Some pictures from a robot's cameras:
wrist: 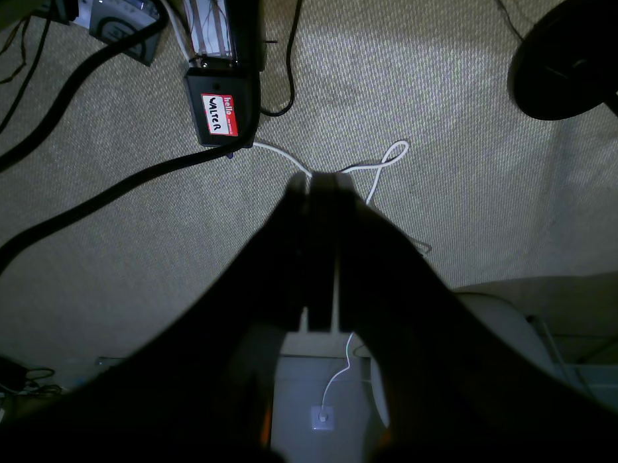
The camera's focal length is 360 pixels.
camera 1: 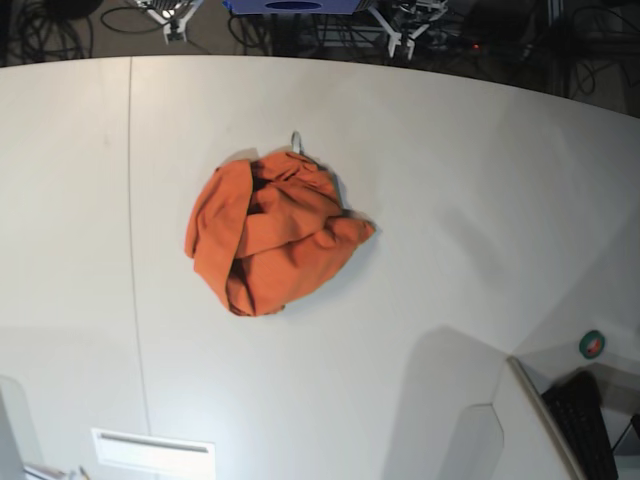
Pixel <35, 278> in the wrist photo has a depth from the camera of 1193 mm.
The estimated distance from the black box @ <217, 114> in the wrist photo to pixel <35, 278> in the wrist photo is 950 mm.
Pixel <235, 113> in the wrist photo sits 662 mm from the camera.
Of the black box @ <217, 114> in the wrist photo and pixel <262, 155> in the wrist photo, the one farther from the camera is pixel <262, 155> in the wrist photo.
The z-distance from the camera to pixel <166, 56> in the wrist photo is 692 mm.
